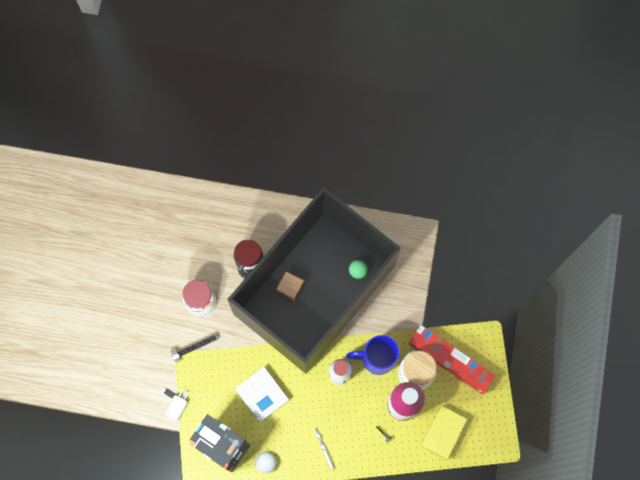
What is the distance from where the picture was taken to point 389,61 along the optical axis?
3.248m

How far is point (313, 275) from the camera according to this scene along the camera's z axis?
2.284m

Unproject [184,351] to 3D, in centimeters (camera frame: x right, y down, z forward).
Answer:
(-28.2, 23.2, 222.3)

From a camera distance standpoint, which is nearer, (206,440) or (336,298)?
(206,440)

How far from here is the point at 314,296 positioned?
2273mm

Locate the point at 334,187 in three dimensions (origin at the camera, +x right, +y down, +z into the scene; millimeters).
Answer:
(43, -155, 3147)

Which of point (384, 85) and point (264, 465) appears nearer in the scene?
point (264, 465)

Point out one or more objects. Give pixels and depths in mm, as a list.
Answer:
- bottle (405, 401): 2047 mm
- box (262, 394): 2195 mm

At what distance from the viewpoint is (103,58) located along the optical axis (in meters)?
3.247

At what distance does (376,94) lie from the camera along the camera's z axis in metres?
3.221

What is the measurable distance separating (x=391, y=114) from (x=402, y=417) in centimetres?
129.8

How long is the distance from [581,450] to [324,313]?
598 millimetres

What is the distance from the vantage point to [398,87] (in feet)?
10.586

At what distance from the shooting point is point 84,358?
224.2cm

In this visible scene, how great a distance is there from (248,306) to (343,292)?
0.670ft

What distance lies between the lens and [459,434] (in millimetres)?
2178

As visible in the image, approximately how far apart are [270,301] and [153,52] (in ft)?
4.176
